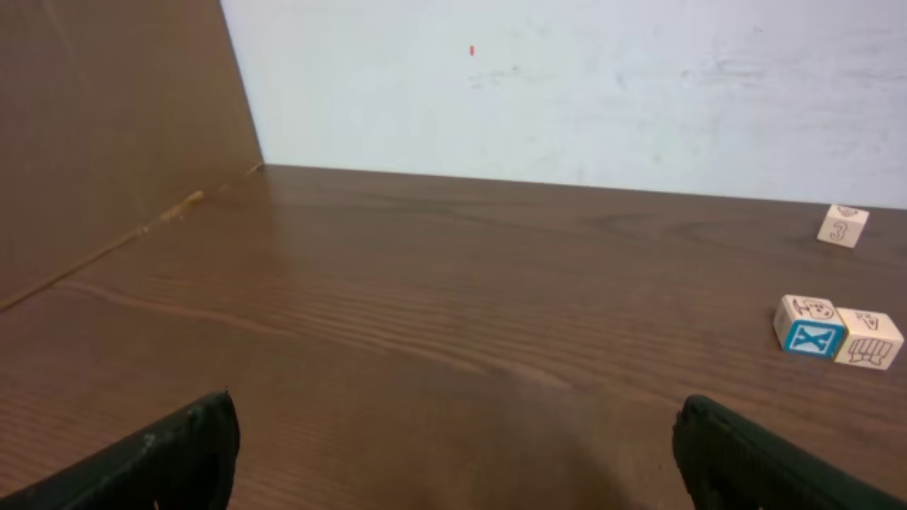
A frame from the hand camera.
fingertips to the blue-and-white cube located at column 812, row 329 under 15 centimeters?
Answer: no
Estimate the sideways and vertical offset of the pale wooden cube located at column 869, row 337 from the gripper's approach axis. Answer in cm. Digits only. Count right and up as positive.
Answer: 27.4, -10.9
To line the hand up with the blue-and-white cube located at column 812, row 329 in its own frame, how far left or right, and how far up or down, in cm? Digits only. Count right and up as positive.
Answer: 24.8, -11.3
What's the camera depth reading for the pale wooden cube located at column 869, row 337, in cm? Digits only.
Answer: 30.2
